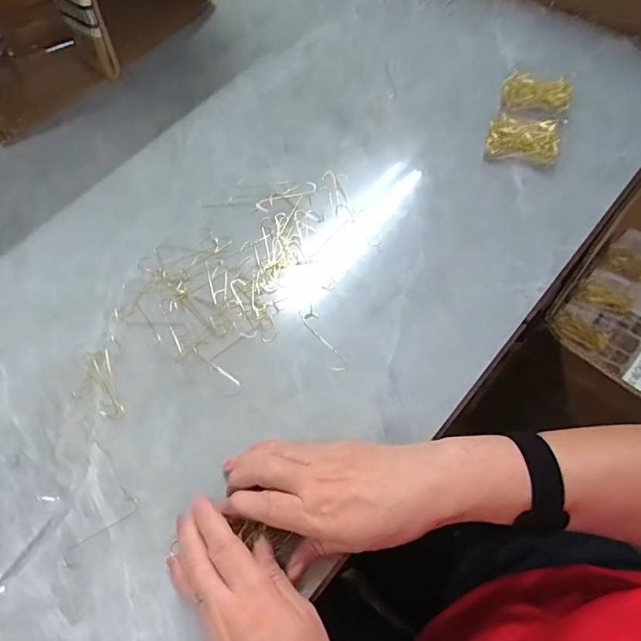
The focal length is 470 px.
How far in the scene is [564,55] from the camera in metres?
0.575

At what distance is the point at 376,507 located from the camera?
0.306m

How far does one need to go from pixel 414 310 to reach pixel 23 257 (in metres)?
0.397

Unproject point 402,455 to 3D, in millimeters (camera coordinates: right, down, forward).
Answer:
(56, 92, 324)

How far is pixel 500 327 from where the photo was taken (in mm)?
424

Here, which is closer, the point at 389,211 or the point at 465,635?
the point at 465,635

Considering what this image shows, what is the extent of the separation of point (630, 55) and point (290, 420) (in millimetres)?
609

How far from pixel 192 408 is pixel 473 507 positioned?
23.1cm

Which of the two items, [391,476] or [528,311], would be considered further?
[528,311]

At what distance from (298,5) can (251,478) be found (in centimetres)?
65.4

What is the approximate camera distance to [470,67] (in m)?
0.574

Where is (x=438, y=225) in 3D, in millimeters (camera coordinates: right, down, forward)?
(119, -96, 476)

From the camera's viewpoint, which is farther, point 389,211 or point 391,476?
point 389,211

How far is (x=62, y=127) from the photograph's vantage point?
1.874 feet

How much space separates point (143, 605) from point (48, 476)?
129mm

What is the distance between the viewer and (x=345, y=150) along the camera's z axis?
531mm

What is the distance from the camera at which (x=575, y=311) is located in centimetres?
72.1

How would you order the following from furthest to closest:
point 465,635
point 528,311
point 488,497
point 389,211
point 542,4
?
point 542,4 > point 389,211 > point 528,311 > point 465,635 > point 488,497

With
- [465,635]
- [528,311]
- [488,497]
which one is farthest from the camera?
[528,311]

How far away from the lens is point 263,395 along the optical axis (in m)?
0.400

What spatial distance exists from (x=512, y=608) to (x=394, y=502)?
0.159 metres

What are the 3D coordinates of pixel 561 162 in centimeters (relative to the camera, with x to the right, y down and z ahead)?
(25.9, -16.9, 50.6)

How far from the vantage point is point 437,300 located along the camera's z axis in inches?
17.16
